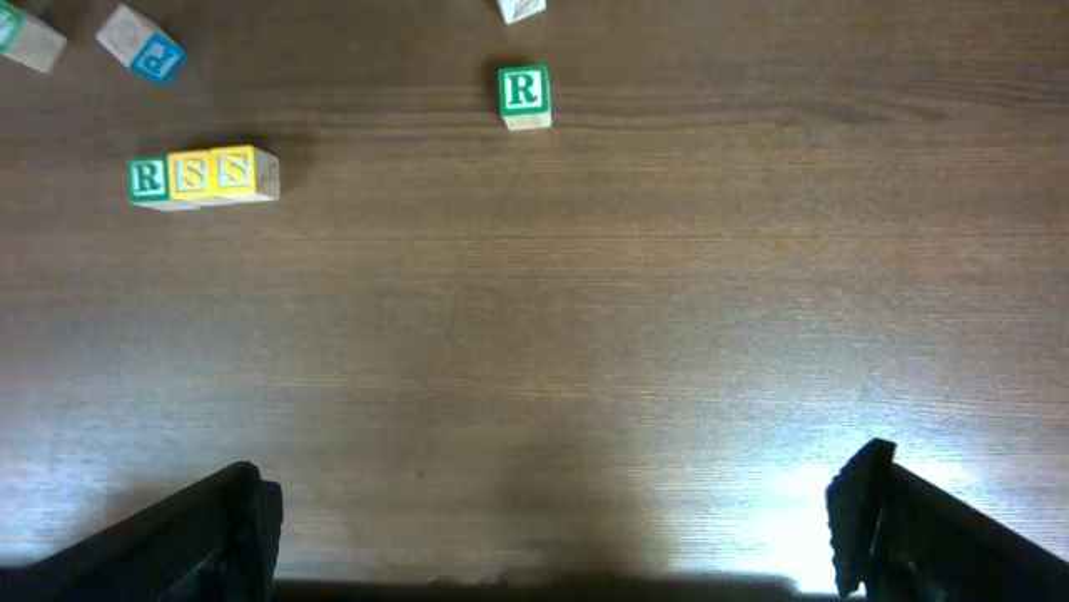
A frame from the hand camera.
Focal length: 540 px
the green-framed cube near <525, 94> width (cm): 3.1
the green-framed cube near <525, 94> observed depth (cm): 33.8
